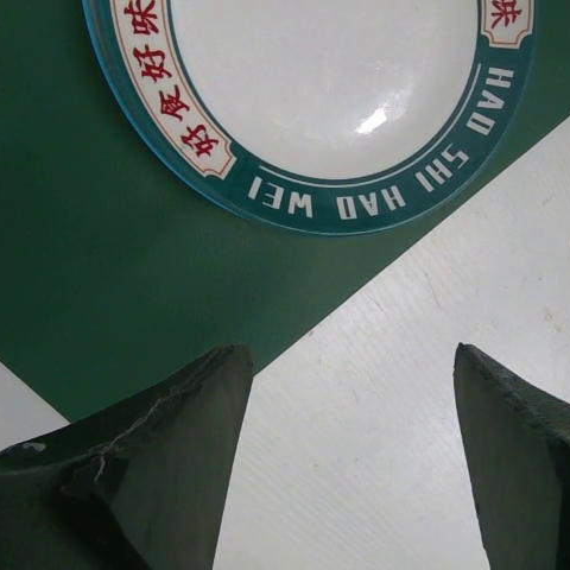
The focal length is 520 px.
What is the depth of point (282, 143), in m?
0.253
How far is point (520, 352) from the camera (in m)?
0.344
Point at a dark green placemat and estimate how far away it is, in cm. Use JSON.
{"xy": [16, 202], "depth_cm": 22.9}
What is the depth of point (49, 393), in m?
0.252
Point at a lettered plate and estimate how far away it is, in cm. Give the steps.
Location: (323, 109)
Edges: (128, 117), (513, 117)
Span in the image = 513 - 128 = 385 px
Actual span ≈ 19.0 cm
Depth = focal length × actual span / span in the image = 520 × 19.0 / 385 = 25.7 cm
